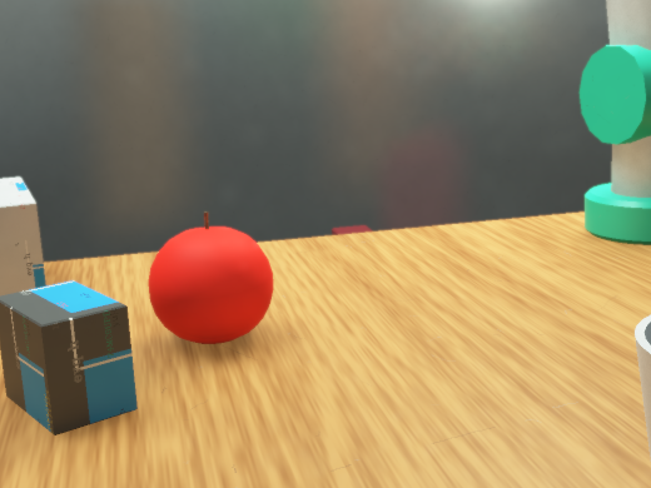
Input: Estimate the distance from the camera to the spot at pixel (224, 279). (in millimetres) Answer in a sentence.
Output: The depth of the spot at pixel (224, 279) is 510 millimetres.
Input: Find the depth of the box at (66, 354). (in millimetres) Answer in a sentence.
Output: The camera is separated from the box at (66, 354) by 426 millimetres.
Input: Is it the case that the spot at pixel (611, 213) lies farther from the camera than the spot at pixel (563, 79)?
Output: no
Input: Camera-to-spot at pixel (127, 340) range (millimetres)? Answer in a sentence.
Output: The distance from the camera to the spot at pixel (127, 340) comes out to 444 millimetres.
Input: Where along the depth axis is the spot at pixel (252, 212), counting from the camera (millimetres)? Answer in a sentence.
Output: From where the picture was taken, the spot at pixel (252, 212) is about 2975 millimetres away.
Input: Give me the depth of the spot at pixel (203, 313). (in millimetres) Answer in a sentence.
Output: The camera depth at the spot at pixel (203, 313) is 511 millimetres.
